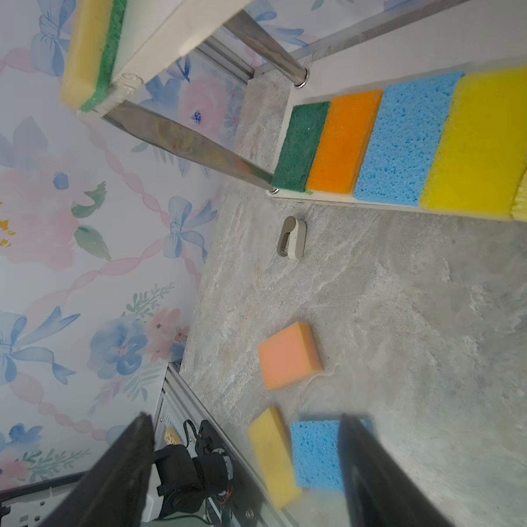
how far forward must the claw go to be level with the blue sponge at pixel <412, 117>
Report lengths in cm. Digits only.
27.3
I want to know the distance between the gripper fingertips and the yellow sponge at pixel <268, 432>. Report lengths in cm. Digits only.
43.1
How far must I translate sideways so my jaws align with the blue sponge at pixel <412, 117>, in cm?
right: 17.7
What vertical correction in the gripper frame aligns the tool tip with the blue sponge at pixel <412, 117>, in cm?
up: 7.7
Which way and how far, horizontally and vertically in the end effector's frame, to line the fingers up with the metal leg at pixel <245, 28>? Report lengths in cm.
right: 0.6, up: 17.2
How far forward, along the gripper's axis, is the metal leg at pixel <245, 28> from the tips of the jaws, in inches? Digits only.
16.3
